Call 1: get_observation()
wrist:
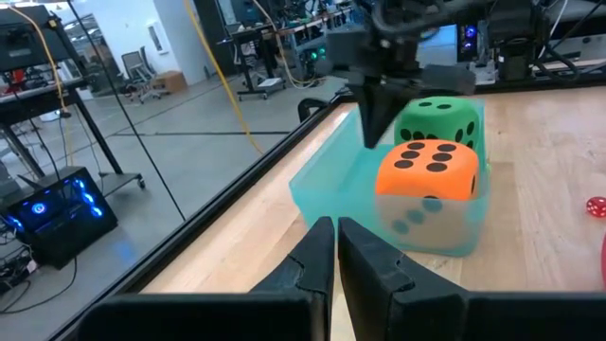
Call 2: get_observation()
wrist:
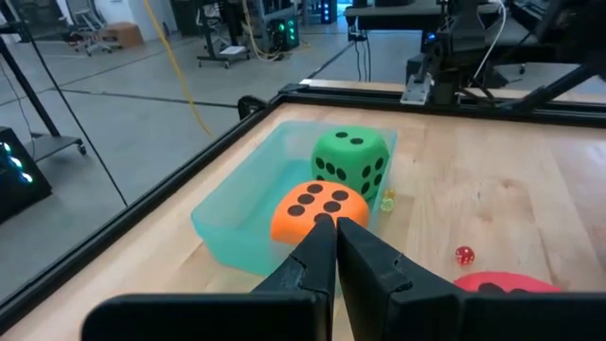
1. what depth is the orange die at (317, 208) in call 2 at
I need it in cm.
29.7 cm
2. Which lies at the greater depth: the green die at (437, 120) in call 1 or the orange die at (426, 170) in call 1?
the green die
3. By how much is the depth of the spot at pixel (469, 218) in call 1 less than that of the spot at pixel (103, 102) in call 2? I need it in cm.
319.6 cm
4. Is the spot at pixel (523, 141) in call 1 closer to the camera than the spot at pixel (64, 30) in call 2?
yes
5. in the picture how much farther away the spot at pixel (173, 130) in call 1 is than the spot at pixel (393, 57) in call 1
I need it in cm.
369.1 cm
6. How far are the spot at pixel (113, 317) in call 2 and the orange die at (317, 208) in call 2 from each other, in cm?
26.5 cm
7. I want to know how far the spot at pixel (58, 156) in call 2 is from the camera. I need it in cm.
246.0 cm
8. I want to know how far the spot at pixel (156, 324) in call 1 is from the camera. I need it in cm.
3.5 cm
